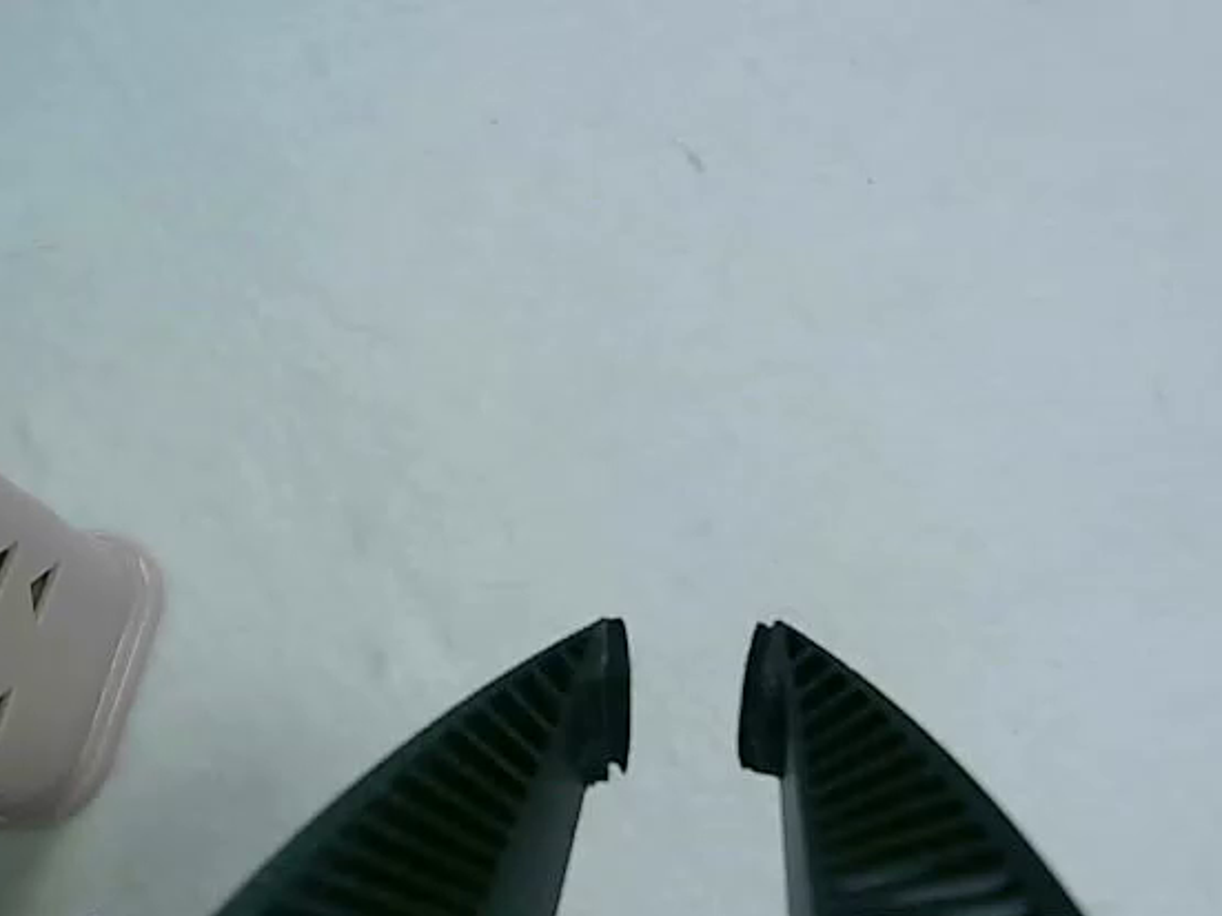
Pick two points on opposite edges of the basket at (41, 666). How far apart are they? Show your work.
Real span ≈ 7.0 cm
Opposite edges: (63, 520), (63, 819)
Apparent span = 819 - 520 = 299 px
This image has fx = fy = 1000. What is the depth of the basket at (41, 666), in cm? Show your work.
Distance = focal length * real span / apparent span = 1000 * 7.0 / 299 = 23.4 cm
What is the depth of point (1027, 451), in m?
0.29
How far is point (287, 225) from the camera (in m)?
0.30
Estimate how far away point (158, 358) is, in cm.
28.1
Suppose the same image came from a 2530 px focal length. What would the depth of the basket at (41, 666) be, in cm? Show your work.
Distance = focal length * real span / apparent span = 2530 * 7.0 / 299 = 59.2 cm
